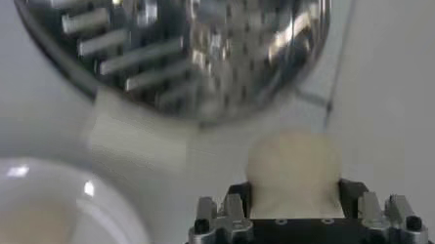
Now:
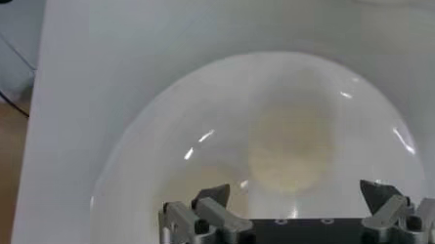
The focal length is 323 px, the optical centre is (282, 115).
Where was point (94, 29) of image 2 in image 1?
out of view
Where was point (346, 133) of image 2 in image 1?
[92, 218]
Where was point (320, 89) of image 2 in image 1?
[72, 182]
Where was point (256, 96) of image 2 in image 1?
[10, 182]
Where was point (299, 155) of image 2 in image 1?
[43, 233]
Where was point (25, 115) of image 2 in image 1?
out of view
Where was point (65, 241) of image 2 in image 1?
out of view
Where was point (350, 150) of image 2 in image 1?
[94, 232]
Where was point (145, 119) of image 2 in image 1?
out of view
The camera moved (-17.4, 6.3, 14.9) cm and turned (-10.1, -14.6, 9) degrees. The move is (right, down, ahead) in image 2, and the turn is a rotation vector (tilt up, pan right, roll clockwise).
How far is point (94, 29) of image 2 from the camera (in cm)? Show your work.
Same point in image 1: out of view, so can't triangulate
Estimated depth ~ 26.6 cm
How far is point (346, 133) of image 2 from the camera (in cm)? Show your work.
Same point in image 1: (92, 218)
Lens distortion: small
Without the rotation = (92, 218) rotated by (10.1, 14.6, -9) degrees = (207, 169)
Disparity in x = 207 - 346 = -139 px
Pixels from centre = 207 - 282 = -75 px
Depth = (focal length * move right - pixels from centre * move ahead) / disparity = (323 * (-17.4) - (-75) * 14.9) / (-139) = (-5620.2 - (-1117.5)) / (-139) = -4502.7 / (-139) = 32.4 cm
